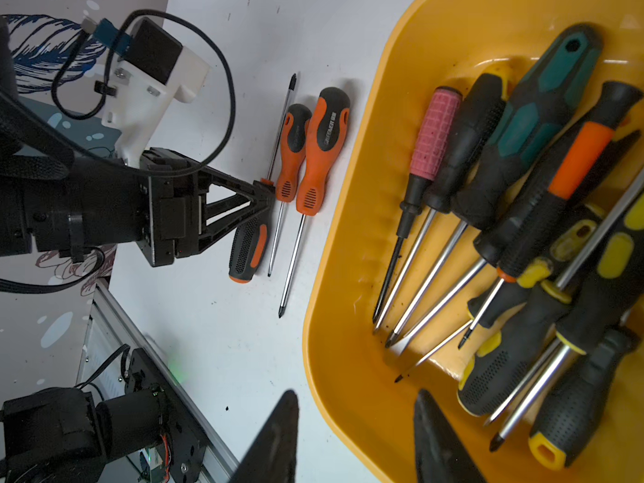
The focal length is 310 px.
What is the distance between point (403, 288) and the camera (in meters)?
0.220

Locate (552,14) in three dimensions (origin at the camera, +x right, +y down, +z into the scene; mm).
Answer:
(118, -109, 144)

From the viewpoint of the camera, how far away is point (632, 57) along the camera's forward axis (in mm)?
141

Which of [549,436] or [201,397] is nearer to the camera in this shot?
[549,436]

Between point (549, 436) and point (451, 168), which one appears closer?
point (549, 436)

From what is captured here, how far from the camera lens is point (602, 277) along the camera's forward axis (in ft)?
0.412

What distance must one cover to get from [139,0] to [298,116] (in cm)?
47.2

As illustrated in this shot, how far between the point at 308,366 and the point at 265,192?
14.5 cm

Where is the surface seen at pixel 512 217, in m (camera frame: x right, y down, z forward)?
(0.102, -0.012, 0.157)

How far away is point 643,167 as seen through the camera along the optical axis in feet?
0.384

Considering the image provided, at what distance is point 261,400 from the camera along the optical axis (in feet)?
1.038

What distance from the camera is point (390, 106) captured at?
178 mm

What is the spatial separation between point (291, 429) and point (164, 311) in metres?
0.415

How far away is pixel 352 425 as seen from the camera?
0.180 m

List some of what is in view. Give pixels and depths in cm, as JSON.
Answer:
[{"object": "yellow storage box", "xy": [434, 26], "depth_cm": 16.8}]

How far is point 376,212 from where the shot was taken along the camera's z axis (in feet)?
0.655

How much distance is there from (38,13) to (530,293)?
67.2 cm
